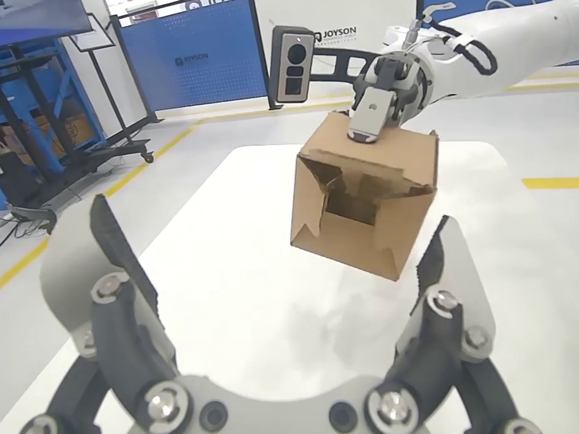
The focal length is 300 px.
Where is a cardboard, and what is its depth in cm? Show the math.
Position in the image: (361, 201)
Edge pixels: (295, 181), (427, 209)
Span in the image = √((427 - 295)² + (209 - 181)²) = 135 px
Actual span ≈ 8.0 cm
Depth = focal length · actual span / span in the image = 300 · 8.0 / 135 = 17.8 cm
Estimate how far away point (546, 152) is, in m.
1.668
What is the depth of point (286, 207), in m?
0.534
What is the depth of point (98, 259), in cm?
8.2
